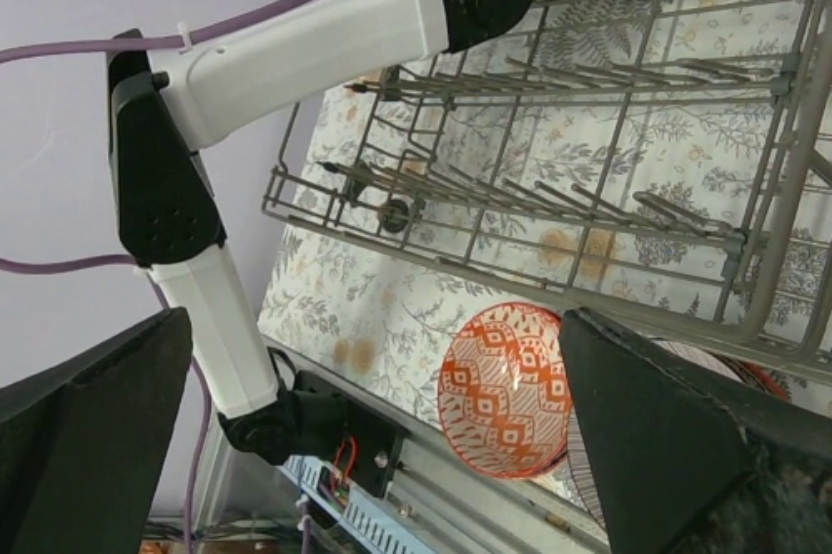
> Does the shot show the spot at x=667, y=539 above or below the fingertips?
below
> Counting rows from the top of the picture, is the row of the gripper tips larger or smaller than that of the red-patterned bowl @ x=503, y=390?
smaller
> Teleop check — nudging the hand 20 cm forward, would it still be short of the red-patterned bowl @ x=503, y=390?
nope
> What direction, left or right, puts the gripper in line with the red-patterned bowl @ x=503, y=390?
right
